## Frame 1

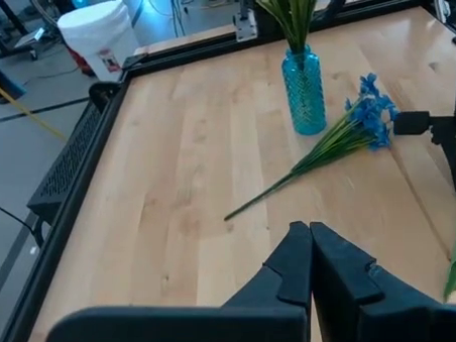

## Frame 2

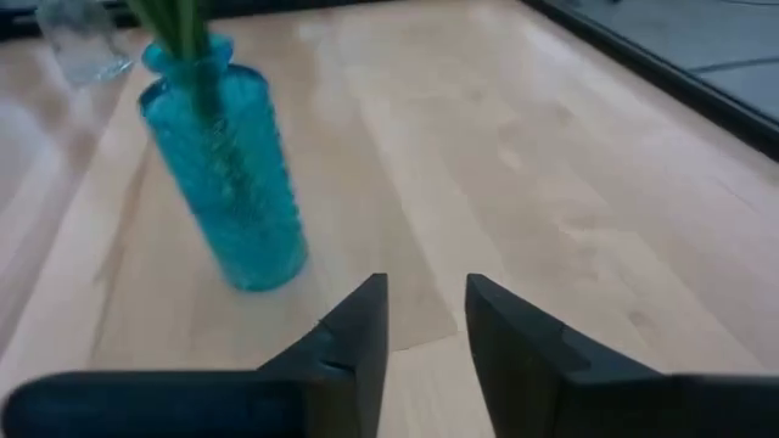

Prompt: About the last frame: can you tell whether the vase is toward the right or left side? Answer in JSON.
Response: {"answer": "left"}

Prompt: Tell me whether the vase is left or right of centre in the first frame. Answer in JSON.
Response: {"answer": "right"}

